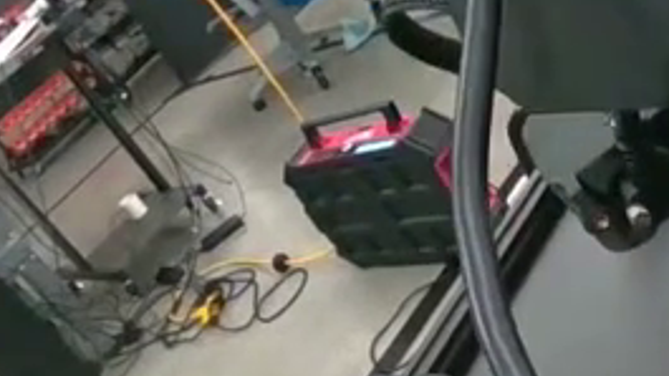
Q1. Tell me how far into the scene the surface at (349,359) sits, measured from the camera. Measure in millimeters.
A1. 2155 millimeters.

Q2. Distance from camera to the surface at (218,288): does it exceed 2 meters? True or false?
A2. True.

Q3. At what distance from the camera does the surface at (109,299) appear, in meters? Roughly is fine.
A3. 3.38 meters.

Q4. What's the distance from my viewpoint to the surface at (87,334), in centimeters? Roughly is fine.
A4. 302 centimeters.

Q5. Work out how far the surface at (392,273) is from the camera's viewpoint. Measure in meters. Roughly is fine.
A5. 2.37 meters.

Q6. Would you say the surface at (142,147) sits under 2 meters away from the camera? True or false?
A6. False.

